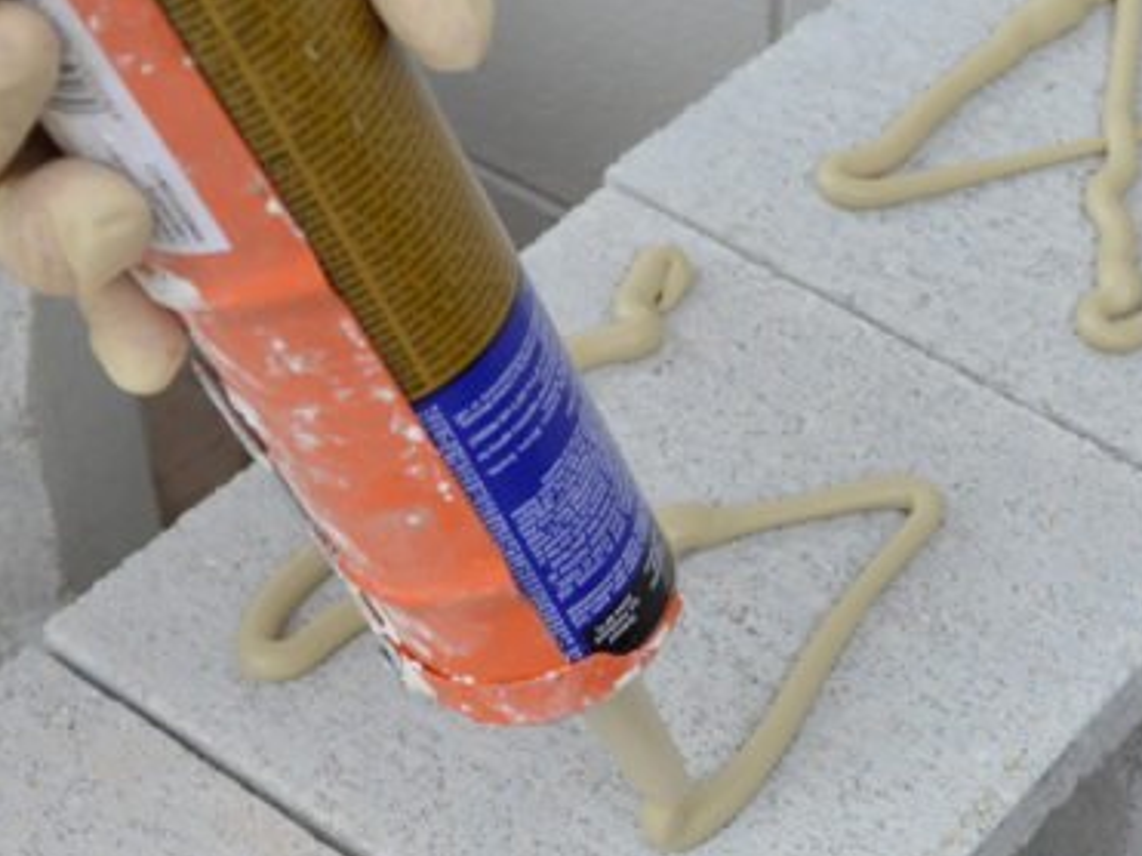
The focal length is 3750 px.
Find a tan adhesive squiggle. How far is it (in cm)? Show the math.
Position in the image: (691, 528)
Endpoints: (235, 645), (943, 521)
Span in pixels = √((943 - 235)² + (645 - 521)²) = 719 px
True span ≈ 14.4 cm
Distance from the camera = focal length × true span / span in pixels = 3750 × 14.4 / 719 = 75.1 cm
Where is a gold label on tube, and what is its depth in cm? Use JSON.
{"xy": [272, 1], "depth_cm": 59.2}
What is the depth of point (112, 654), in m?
0.754
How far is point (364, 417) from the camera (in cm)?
63.6
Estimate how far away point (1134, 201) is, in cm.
85.8
